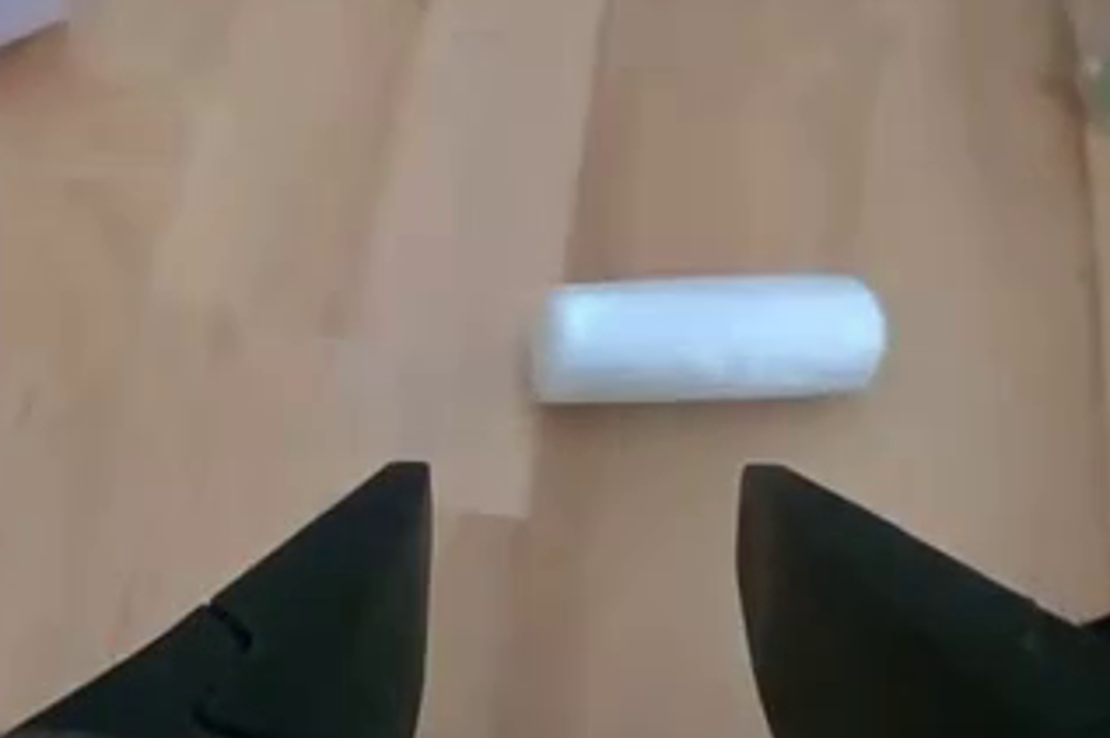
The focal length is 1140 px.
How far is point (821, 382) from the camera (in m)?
0.26
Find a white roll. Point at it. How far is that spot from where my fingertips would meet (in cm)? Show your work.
Where the fingertips would meet: pixel (606, 502), depth ~ 10.9 cm
White roll: pixel (667, 337), depth ~ 24.3 cm
Ahead = object depth - fingertip depth = 24.3 - 10.9 = 13.4 cm
Right of the fingertips ~ 2.6 cm
Down from the fingertips ~ -1.3 cm
Straight-line distance = sqrt(ahead**2 + right**2 + down**2) = sqrt(13.4**2 + 2.6**2 + (-1.3)**2) = 13.7 cm
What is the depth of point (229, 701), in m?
0.06
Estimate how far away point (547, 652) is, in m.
0.23
